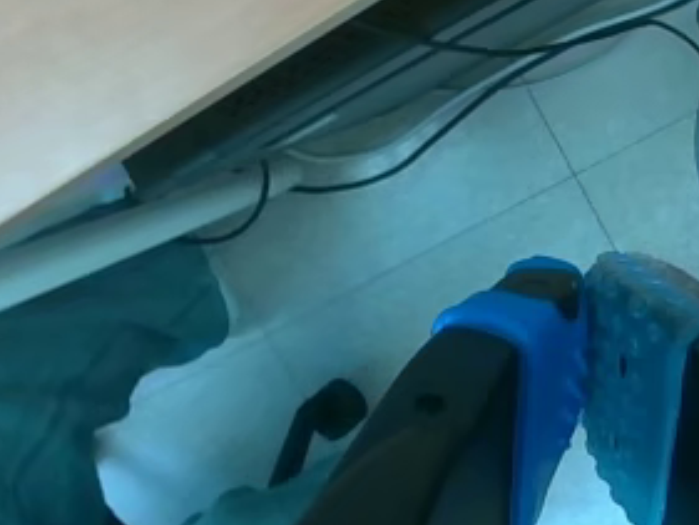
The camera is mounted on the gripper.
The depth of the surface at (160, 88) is 44.8 centimetres.
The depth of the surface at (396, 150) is 116.8 centimetres.
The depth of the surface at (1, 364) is 94.1 centimetres.
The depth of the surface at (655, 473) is 11.0 centimetres.
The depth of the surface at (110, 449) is 142.8 centimetres.
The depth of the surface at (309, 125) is 67.6 centimetres.
